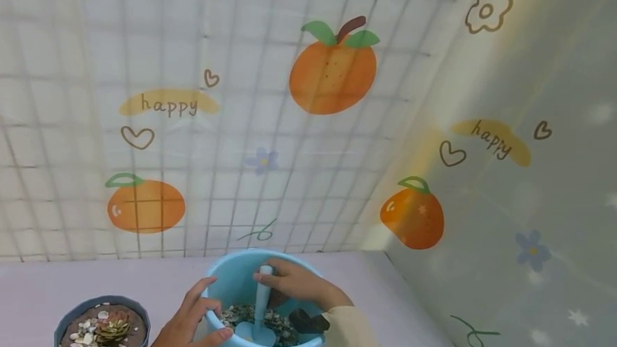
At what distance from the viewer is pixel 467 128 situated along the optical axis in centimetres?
72.2

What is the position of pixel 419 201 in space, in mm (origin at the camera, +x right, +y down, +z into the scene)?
(239, 71, 829)

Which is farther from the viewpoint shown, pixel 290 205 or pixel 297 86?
pixel 290 205

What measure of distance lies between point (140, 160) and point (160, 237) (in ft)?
0.779

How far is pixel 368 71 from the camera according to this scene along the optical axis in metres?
0.631

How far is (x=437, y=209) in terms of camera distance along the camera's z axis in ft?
2.594

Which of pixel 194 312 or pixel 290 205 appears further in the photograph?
pixel 290 205

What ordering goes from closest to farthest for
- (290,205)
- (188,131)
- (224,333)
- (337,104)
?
1. (224,333)
2. (188,131)
3. (337,104)
4. (290,205)

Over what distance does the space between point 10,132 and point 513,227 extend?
840 mm

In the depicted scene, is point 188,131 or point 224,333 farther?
point 188,131

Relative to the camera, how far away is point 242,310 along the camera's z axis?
2.129 feet

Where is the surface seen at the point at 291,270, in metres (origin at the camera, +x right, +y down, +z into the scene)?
(-0.025, 0.171, 0.541)

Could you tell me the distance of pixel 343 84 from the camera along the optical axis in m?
0.625

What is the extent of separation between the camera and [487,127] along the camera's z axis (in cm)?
69.1

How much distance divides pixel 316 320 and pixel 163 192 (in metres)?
0.389

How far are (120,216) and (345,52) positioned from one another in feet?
1.760

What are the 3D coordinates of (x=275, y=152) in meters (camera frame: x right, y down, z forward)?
(-0.063, -0.044, 0.673)

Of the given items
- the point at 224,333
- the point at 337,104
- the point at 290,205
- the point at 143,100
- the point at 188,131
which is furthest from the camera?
the point at 290,205

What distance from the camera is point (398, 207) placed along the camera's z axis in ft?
2.824

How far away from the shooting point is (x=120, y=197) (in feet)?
2.001

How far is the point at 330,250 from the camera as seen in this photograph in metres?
0.925

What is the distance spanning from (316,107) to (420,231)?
407 millimetres

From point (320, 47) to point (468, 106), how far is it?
304mm
